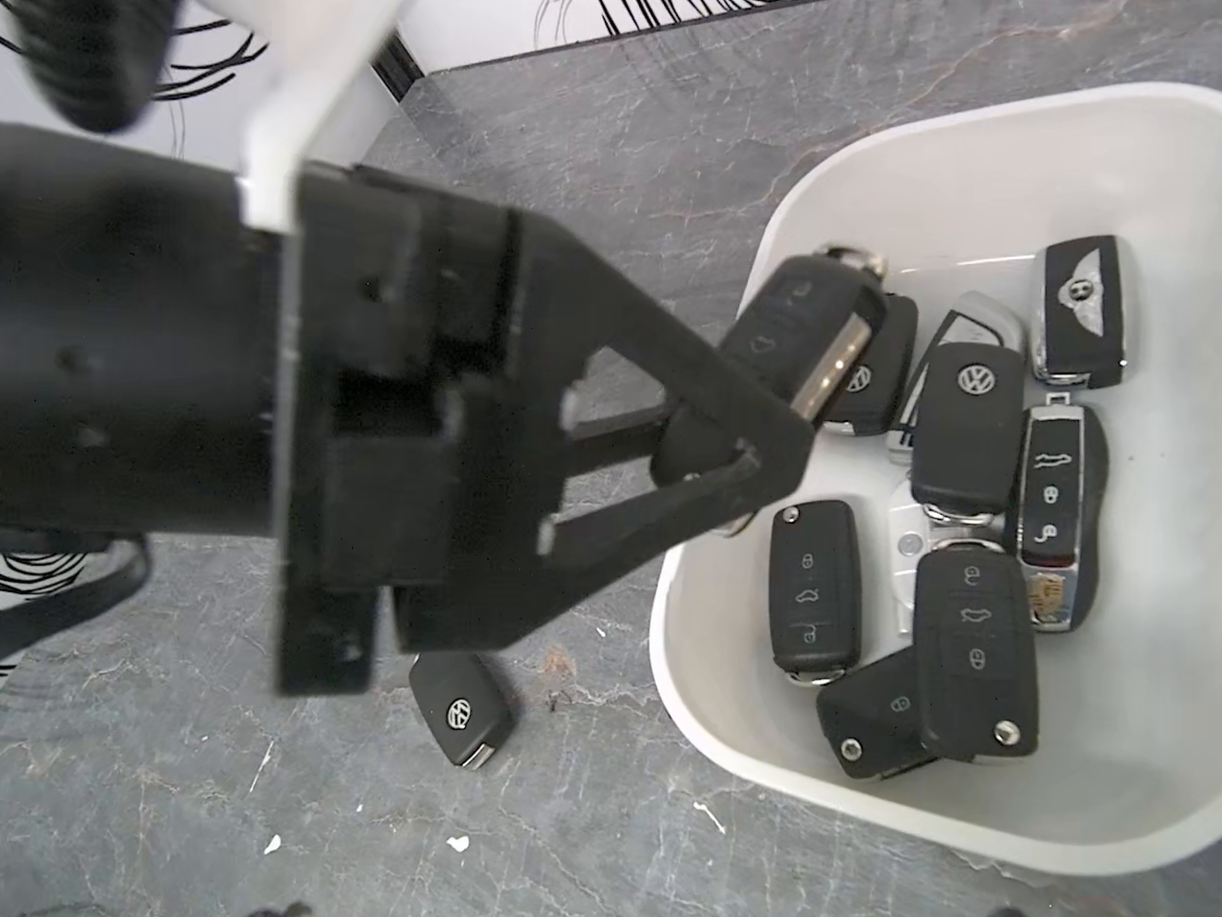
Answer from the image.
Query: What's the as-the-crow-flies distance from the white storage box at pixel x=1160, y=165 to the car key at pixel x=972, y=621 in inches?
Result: Approx. 6.7 inches.
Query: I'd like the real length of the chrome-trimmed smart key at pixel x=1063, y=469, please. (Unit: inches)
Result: Approx. 3.2 inches.
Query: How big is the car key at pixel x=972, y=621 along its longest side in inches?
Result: Approx. 2.7 inches.
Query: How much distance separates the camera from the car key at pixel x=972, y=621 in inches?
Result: Approx. 8.7 inches.
